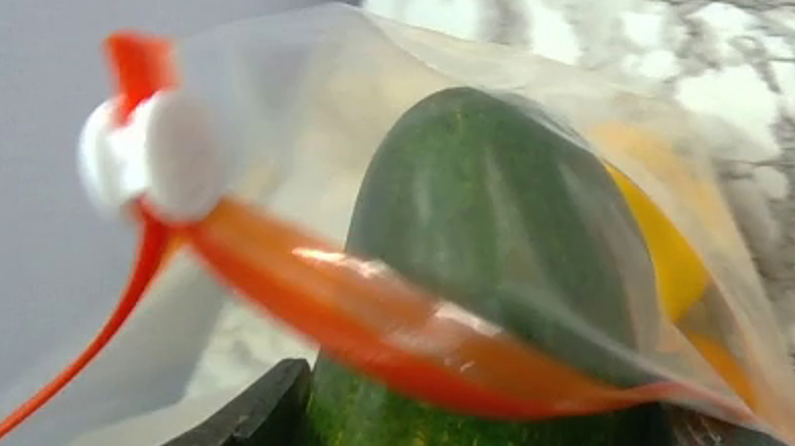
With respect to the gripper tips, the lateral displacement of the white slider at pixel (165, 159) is 3.7 cm to the left.
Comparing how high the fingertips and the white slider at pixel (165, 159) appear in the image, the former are lower.
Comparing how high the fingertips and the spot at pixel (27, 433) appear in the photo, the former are higher.
